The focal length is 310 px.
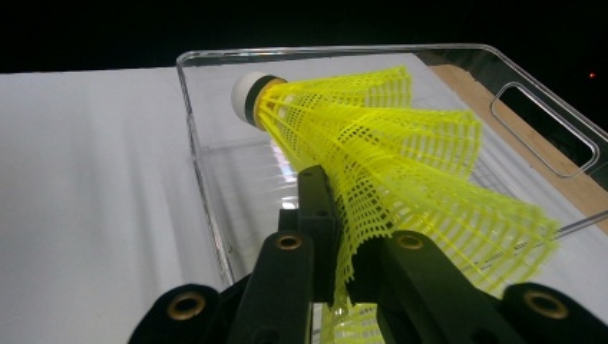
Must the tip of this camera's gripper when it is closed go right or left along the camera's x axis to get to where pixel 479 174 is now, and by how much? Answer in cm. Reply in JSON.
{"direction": "right", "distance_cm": 14.6}

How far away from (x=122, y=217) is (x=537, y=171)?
1.138 feet

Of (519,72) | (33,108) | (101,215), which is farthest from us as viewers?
(519,72)

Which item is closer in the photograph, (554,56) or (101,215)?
(101,215)

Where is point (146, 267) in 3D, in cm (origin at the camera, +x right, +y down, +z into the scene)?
(-8.5, 5.2, 16.9)

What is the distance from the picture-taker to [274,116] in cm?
14.3

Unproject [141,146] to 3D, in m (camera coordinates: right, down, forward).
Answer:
(-0.114, -0.018, 0.219)

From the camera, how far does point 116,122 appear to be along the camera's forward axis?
0.747 feet

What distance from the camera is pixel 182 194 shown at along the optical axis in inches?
7.96

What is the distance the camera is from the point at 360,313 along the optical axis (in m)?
0.080

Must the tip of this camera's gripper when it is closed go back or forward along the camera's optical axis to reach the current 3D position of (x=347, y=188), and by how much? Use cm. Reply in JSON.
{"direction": "back", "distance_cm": 2.1}

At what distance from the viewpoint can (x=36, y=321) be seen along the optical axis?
144 millimetres

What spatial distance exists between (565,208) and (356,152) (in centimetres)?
27.0

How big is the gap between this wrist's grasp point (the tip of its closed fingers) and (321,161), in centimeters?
1.1

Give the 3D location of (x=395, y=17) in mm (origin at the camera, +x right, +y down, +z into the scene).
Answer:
(286, -481, 968)

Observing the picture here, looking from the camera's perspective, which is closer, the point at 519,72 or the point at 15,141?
the point at 15,141

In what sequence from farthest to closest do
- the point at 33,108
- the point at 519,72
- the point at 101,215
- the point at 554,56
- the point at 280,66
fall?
the point at 554,56
the point at 280,66
the point at 519,72
the point at 33,108
the point at 101,215

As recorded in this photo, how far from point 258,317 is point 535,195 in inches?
11.96

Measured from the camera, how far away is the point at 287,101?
0.463 ft

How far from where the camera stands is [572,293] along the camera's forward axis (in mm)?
215

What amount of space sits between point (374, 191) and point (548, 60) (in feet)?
4.673

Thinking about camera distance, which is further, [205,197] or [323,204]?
[205,197]

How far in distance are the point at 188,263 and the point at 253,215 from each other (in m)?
0.048

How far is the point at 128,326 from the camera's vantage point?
151mm

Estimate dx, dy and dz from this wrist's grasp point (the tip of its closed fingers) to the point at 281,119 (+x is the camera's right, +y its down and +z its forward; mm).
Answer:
(-18, -30, 26)

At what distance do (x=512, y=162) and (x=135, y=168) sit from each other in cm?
32.2

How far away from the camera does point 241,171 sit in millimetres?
223
